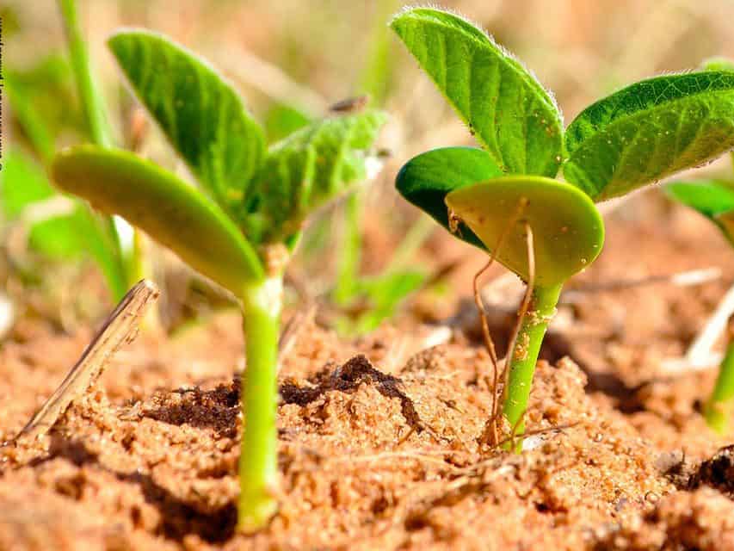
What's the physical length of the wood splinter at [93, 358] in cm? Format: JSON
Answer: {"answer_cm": 3.1}
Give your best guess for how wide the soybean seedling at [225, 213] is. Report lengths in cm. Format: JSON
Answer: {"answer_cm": 3.8}
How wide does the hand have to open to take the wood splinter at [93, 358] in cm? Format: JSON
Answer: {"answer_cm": 0.4}
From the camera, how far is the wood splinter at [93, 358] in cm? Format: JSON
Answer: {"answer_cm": 19.2}
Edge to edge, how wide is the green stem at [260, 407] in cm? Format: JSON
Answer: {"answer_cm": 0.4}
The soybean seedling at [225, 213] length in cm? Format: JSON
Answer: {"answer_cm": 6.1}
